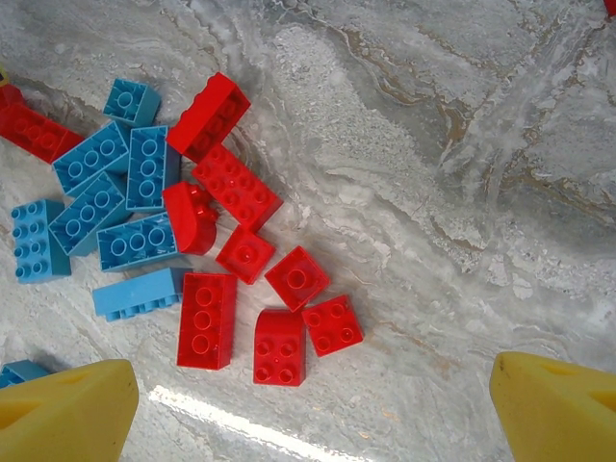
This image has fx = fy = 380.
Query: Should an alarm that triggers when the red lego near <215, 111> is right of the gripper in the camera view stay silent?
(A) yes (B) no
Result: (A)
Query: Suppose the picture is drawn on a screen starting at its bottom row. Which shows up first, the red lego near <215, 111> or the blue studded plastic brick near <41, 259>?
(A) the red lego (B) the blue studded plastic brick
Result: (B)
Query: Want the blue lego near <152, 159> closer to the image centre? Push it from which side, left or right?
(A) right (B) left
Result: (B)
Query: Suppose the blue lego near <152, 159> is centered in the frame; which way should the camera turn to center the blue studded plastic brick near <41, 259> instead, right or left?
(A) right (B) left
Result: (B)
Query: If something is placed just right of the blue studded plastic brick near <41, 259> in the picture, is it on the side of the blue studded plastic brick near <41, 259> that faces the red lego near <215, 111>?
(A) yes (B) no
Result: (A)
